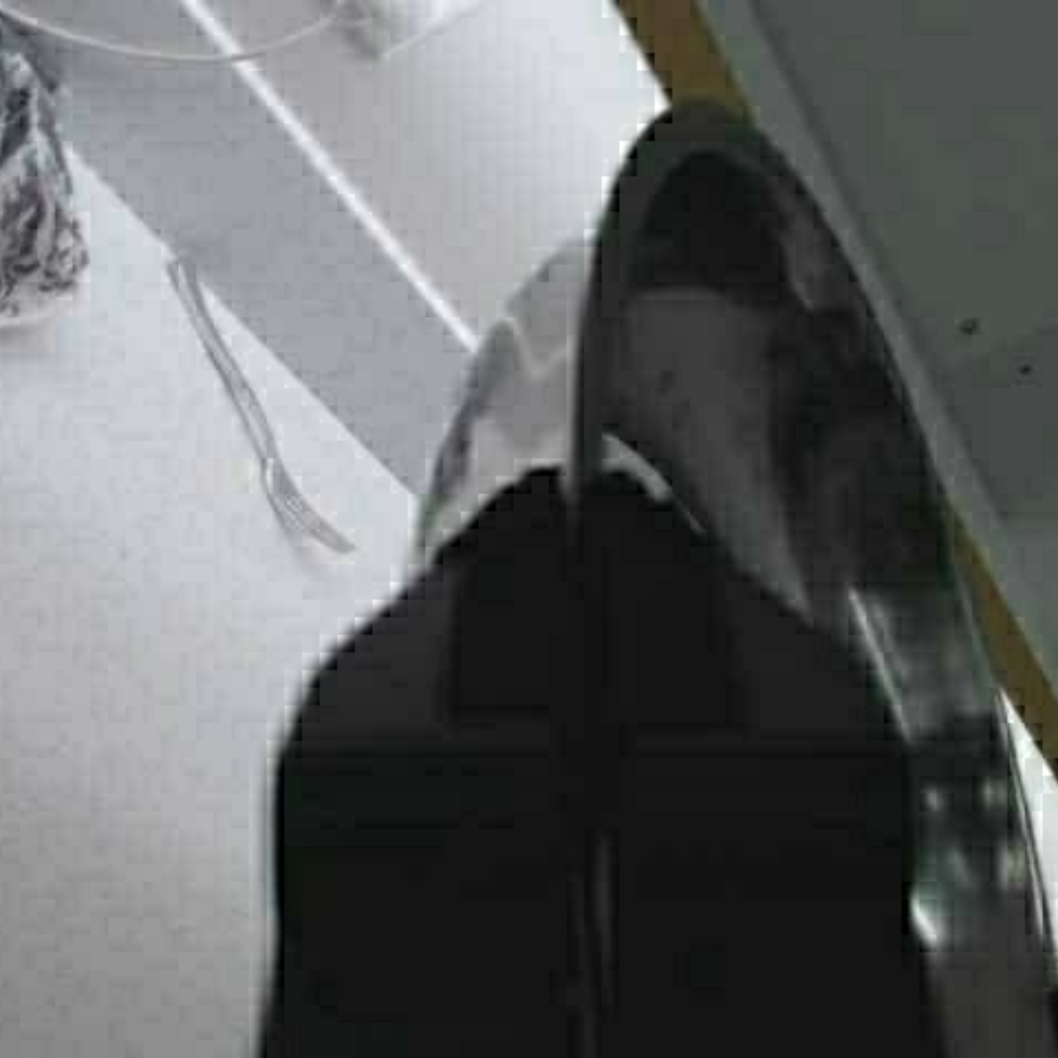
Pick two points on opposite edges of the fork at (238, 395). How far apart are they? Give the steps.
Actual size ≈ 15.2 cm
Edge pixels: (168, 273), (322, 542)
Apparent size = √((322 − 168)² + (542 − 273)²) = 310 px
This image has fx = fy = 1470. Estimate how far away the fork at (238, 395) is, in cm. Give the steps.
Distance = focal length × actual size ÷ apparent size = 1470 × 15.2 ÷ 310 = 72.1 cm
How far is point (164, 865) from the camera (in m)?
0.557
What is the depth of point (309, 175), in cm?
75.4
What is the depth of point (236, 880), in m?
0.593
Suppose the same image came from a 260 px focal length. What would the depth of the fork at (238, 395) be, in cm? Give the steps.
Distance = focal length × actual size ÷ apparent size = 260 × 15.2 ÷ 310 = 12.7 cm
